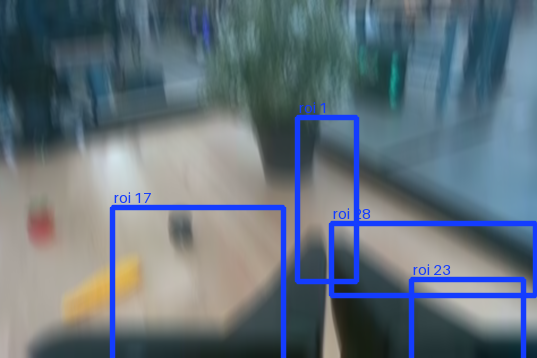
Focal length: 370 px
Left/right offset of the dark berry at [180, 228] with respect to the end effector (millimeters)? left 123mm
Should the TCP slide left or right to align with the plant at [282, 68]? left
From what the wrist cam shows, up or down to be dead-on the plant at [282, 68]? up
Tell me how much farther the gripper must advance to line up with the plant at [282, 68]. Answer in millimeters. 294mm
